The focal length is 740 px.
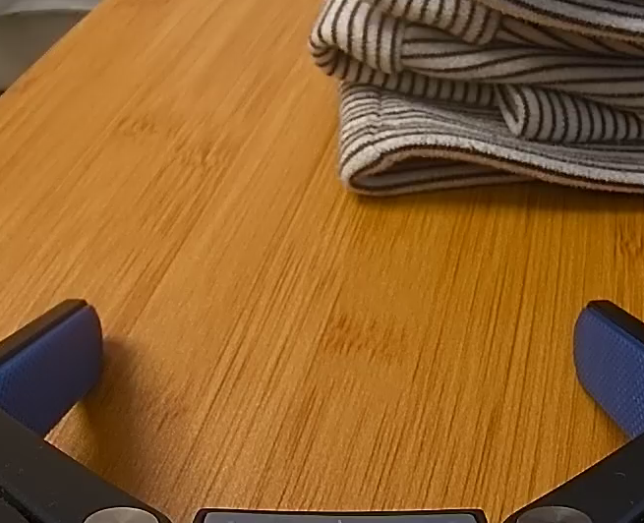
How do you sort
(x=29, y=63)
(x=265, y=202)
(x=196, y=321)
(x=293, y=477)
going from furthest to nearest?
(x=29, y=63) → (x=265, y=202) → (x=196, y=321) → (x=293, y=477)

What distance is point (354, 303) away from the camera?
0.551 ft

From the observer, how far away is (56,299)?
0.167 m

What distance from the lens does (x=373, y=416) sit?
14.8 centimetres

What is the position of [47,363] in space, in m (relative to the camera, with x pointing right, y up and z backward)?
(-0.046, -0.018, -0.118)

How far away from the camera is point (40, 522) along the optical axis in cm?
6.6

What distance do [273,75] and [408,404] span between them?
0.123 m

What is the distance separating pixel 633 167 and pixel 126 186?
0.447 ft

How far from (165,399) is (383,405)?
0.148ft

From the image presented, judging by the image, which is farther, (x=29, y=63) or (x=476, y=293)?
(x=29, y=63)

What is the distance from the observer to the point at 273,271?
0.571 ft

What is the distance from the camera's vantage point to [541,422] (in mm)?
146

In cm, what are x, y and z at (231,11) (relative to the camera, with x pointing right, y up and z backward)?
(-3.3, 9.1, -25.6)

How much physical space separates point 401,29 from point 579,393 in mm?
102

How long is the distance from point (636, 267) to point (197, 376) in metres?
0.108

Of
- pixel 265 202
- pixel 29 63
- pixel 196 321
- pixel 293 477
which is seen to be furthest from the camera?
pixel 29 63

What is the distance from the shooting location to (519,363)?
155 millimetres

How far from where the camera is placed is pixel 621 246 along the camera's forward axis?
0.178 m

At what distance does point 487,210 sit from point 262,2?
12.9 centimetres

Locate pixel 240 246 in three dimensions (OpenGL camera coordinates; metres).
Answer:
(-0.020, 0.004, -0.179)

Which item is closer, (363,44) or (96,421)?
(96,421)

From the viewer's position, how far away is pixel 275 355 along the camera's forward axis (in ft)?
0.520

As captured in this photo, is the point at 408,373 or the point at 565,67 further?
the point at 565,67
